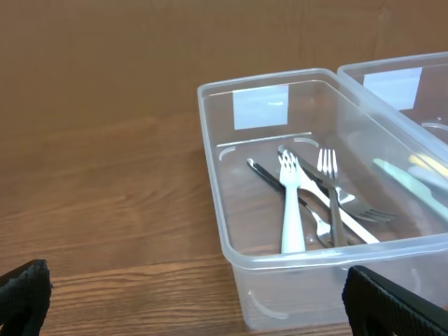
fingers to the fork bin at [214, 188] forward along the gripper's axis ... 13.5 centimetres
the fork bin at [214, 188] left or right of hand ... Right
